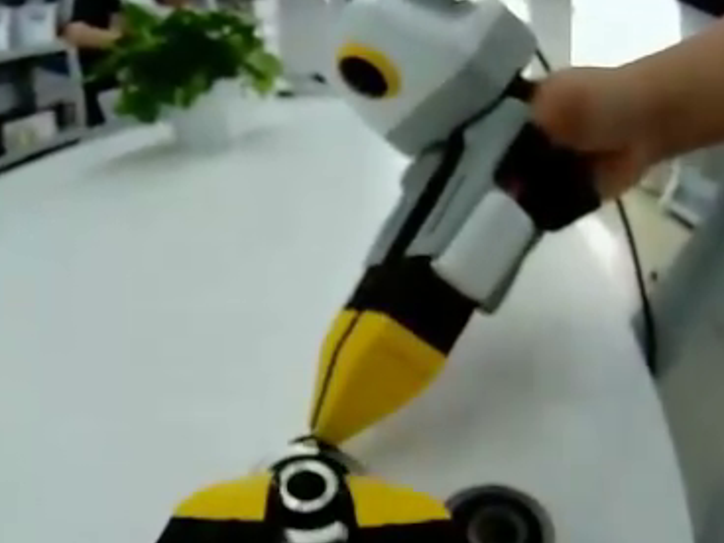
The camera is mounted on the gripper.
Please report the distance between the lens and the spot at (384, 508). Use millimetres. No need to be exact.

89 mm.

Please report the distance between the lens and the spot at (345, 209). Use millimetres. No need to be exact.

402 mm.

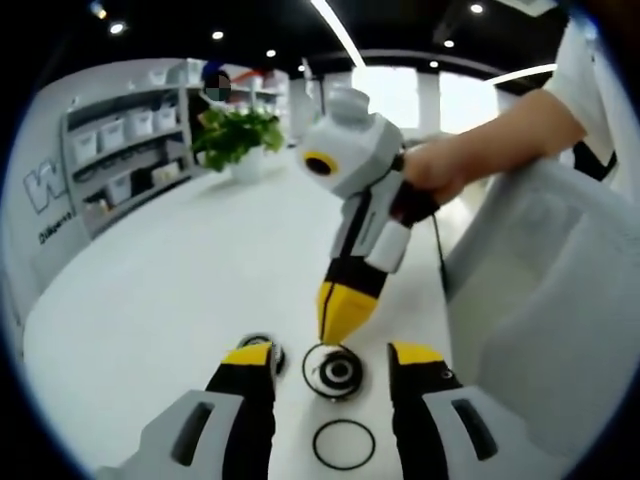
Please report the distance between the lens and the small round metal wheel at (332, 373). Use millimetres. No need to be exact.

137 mm.

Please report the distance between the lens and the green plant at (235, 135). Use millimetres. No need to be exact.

611 mm.

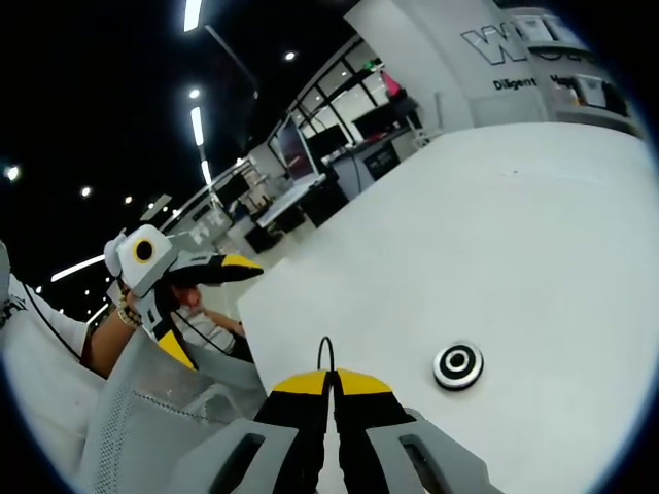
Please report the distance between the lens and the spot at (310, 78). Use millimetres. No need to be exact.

2899 mm.

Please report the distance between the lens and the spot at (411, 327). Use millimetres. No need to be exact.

212 mm.

